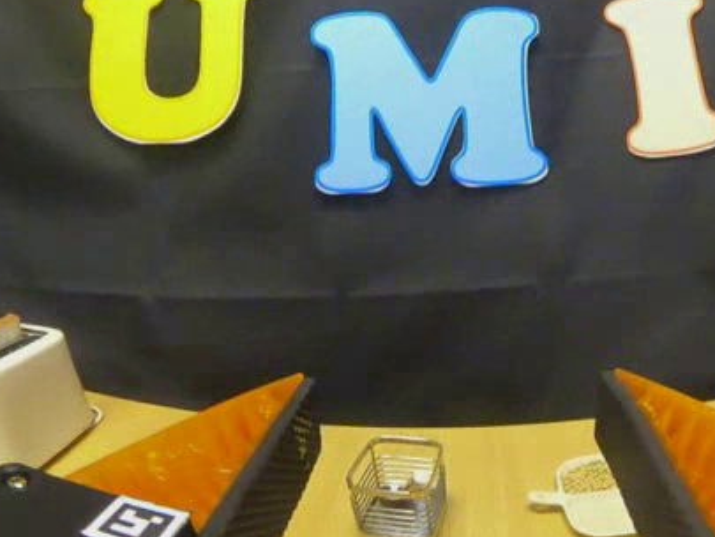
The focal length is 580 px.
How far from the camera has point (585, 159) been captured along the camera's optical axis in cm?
71.5

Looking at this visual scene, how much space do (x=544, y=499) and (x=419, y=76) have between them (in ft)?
1.968

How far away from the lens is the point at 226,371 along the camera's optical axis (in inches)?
34.29

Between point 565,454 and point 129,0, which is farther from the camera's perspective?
point 129,0

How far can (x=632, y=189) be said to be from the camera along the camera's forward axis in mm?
713

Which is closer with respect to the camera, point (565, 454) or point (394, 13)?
point (565, 454)

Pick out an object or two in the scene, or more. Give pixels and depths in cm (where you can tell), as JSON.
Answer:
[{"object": "pale coaster", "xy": [590, 493], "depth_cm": 47.5}, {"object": "clear cup", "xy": [399, 490]}, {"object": "white toaster", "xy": [2, 394], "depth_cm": 55.1}]

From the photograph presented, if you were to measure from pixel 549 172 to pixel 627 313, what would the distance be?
0.258m

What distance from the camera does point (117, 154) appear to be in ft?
2.700

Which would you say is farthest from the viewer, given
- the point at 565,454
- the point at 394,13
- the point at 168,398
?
the point at 168,398

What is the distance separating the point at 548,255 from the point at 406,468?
1.281ft

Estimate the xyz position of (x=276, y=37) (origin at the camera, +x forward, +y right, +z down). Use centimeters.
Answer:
(74.7, -12.5, -36.0)

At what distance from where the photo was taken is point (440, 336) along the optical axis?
80.5 centimetres

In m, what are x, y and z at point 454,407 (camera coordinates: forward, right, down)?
(0.828, 0.133, 0.238)

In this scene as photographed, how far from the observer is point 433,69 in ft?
2.369

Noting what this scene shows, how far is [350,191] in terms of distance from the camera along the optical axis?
774mm

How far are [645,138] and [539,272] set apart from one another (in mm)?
257

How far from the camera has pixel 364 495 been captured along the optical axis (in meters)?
0.467
